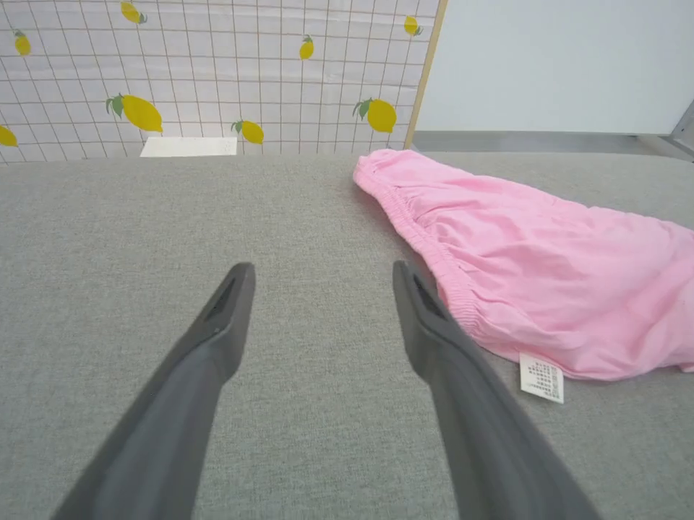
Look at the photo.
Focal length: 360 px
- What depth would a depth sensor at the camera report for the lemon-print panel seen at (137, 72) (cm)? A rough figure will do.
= 71
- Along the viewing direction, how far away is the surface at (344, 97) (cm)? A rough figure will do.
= 86
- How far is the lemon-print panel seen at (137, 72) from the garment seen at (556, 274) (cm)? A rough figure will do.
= 86
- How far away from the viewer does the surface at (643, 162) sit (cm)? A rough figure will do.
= 52
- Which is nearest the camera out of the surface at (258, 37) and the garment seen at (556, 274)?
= garment seen at (556, 274)
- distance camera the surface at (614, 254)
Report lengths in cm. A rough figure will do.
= 27
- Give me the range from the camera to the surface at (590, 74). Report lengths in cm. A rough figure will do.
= 116
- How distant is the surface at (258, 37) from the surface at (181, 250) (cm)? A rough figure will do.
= 65
